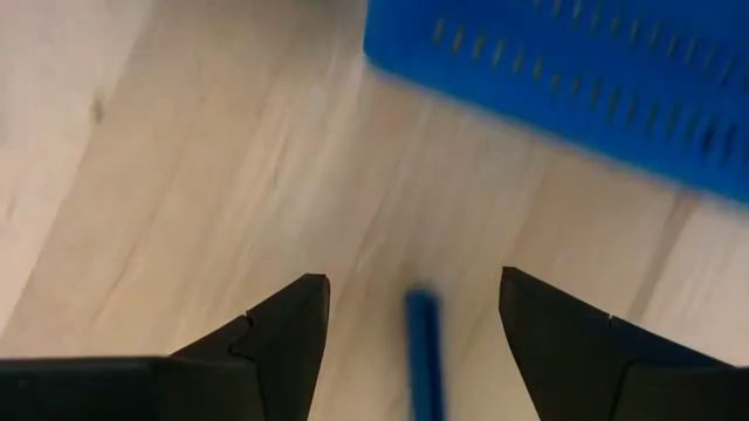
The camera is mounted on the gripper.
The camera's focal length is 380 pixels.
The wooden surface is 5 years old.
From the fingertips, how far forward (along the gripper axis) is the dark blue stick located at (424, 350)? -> around 0.3 in
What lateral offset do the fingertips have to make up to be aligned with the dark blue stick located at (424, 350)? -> right 0.2 in
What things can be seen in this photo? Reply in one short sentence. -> A blue slotted plastic basket or tray, a dark blue stick-like object and black gripper fingers are seen over a wooden surface.
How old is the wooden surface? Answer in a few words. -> 5 years old.
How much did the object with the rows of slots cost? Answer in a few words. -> Can't tell from the photo.
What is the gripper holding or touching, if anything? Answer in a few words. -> Nothing that can be clearly seen.
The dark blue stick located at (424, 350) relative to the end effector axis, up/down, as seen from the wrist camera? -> down 1.2 in
